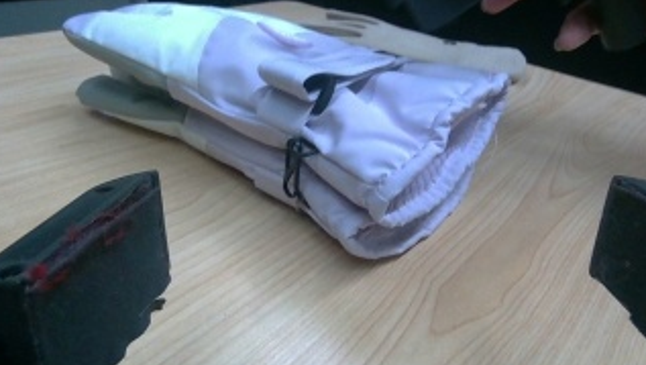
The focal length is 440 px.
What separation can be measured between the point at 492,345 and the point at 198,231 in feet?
0.430

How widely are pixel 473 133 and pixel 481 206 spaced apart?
0.045 metres

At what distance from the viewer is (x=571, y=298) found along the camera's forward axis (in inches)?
7.04

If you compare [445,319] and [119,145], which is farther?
[119,145]

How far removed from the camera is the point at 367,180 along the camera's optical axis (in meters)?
0.157

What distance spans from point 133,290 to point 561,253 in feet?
0.629

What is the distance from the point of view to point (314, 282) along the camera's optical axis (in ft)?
0.590

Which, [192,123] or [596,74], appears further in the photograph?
[596,74]

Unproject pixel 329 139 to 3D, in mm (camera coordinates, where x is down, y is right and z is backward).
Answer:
(-17, 2, -172)

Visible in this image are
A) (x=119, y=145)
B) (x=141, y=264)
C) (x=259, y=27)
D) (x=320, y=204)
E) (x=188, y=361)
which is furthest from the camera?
(x=119, y=145)

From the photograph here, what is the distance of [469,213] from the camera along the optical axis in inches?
8.86

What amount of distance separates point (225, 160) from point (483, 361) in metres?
0.154

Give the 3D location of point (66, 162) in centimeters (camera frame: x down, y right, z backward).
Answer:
(-1.1, -14.0, -24.5)

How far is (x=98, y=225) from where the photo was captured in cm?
6.8

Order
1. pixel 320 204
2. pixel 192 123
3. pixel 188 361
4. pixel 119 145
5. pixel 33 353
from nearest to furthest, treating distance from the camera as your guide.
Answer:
pixel 33 353 → pixel 188 361 → pixel 320 204 → pixel 192 123 → pixel 119 145

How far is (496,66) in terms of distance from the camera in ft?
1.331

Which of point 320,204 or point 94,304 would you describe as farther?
point 320,204

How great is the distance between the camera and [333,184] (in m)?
0.173

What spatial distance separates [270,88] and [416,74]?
6.6 centimetres

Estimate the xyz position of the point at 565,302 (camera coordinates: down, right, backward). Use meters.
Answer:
(0.049, 0.099, -0.177)

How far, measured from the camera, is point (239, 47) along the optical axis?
0.207 metres

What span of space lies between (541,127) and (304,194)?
219 mm

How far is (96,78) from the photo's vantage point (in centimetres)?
29.1
